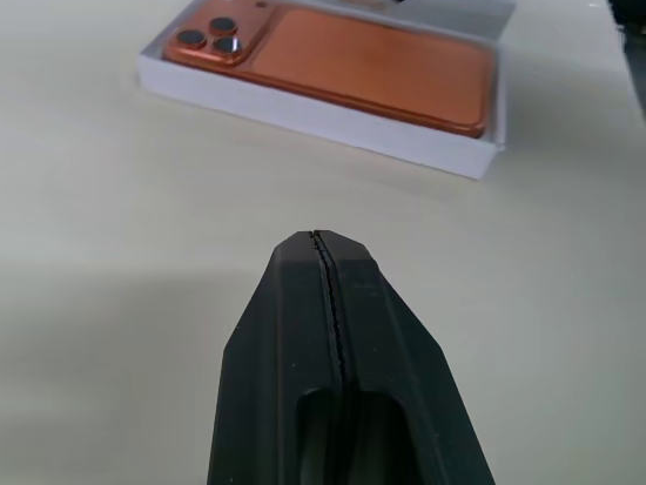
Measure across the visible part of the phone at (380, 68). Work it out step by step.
Real span ≈ 15.7 cm
Edges: (184, 24), (489, 93)
Span in pixels = √((489 − 184)² + (93 − 24)²) = 313 px
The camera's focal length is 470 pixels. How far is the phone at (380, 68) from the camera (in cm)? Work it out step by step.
Distance from the camera = focal length × real span / span in pixels = 470 × 15.7 / 313 = 23.6 cm
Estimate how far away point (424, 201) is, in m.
0.208
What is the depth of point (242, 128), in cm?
23.2
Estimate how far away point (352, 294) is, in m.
0.070
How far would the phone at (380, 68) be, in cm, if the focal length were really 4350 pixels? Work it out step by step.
Distance from the camera = focal length × real span / span in pixels = 4350 × 15.7 / 313 = 218.2 cm
